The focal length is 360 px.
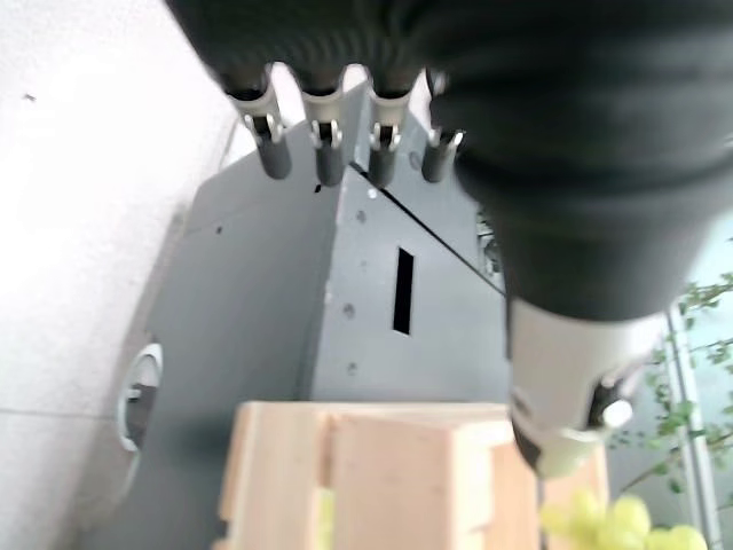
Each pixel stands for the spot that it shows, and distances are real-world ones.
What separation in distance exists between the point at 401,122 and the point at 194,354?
0.371 metres

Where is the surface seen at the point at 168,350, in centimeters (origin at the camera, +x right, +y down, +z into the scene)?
(-25.7, 6.8, 44.9)

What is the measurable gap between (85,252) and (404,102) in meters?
0.615

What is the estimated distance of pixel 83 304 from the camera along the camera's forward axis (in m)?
0.528

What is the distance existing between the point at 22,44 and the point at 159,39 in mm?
236

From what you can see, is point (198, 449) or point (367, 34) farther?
point (198, 449)

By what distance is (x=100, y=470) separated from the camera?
513 mm

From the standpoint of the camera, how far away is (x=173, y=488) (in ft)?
1.091

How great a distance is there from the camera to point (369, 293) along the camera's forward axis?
1.125ft

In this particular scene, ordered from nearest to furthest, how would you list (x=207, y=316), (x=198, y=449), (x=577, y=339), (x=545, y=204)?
(x=545, y=204)
(x=577, y=339)
(x=198, y=449)
(x=207, y=316)

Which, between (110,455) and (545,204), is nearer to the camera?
(545,204)

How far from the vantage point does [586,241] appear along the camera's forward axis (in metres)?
0.073

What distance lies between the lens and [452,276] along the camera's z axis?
0.495 metres

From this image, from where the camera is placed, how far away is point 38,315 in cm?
48.6

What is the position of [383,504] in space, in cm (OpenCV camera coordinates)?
(0.3, 8.7, 15.0)

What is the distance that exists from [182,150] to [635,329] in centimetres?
79.2

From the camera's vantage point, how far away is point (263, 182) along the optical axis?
457 mm

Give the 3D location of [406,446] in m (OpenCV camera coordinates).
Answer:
(0.013, 0.063, 0.149)

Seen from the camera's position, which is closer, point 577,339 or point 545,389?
point 577,339

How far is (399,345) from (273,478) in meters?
0.200

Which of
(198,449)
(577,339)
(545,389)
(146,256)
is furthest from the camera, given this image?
(146,256)

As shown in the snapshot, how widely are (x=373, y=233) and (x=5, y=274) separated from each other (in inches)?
19.36

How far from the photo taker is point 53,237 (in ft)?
1.681
